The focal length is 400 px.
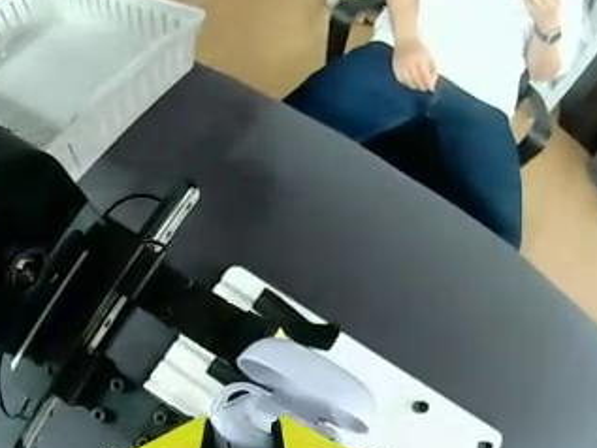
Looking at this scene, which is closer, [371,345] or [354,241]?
[371,345]

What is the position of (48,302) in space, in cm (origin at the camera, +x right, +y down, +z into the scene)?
(-9.1, 2.6, 12.3)

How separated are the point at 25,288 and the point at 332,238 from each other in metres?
0.285

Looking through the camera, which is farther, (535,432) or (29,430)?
(535,432)

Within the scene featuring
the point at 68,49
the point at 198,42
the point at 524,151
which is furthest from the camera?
the point at 198,42

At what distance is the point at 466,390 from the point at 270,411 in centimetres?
27.8

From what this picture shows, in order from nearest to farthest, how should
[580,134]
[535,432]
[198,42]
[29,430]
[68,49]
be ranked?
1. [29,430]
2. [535,432]
3. [68,49]
4. [198,42]
5. [580,134]

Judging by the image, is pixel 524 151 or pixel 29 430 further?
pixel 524 151

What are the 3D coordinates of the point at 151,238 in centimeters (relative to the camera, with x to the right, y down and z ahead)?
(-5.7, 0.5, 14.9)

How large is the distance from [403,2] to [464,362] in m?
0.835

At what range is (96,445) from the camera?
25.1cm

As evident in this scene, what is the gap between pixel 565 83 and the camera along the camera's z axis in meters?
1.435

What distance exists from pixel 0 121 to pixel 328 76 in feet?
2.049

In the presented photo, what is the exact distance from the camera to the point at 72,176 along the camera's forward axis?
13.45 inches

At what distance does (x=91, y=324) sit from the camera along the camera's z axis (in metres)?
0.127

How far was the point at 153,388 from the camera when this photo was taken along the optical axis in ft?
0.902

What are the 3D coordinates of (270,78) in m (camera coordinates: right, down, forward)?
(-0.100, -0.578, 1.499)

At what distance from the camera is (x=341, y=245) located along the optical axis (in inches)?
14.31

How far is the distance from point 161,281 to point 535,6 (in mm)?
886

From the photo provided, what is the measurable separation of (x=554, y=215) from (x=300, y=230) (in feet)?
4.942

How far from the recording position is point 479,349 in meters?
0.339

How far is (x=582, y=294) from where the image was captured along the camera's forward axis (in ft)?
4.206

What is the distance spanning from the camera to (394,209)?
0.391 m
